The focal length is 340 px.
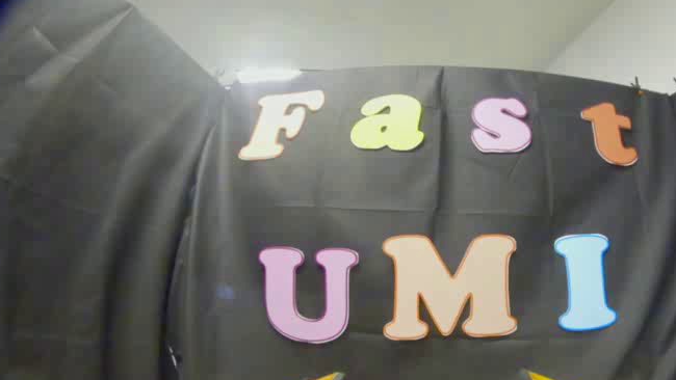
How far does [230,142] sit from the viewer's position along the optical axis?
1.334m

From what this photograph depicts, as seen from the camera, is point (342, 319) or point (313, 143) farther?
point (313, 143)

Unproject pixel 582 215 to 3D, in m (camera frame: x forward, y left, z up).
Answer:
(0.828, -0.723, -0.064)

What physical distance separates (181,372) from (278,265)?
0.557 m

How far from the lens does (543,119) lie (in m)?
1.027

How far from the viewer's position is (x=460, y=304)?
0.831 metres

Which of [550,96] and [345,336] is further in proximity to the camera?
[550,96]

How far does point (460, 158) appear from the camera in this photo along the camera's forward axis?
1.046m

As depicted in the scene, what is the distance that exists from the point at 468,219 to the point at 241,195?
2.546ft

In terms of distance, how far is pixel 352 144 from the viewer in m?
1.188

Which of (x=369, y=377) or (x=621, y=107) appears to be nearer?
(x=369, y=377)

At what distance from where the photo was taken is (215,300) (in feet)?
3.382

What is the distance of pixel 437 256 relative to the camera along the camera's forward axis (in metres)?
0.915

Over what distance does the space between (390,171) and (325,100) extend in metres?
0.480

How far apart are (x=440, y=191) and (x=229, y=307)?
0.794 m

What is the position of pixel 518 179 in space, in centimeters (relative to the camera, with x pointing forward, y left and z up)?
(95.1, -54.8, 5.4)

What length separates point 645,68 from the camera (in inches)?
37.94

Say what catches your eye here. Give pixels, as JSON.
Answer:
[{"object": "wall cloth", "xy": [78, 273]}]
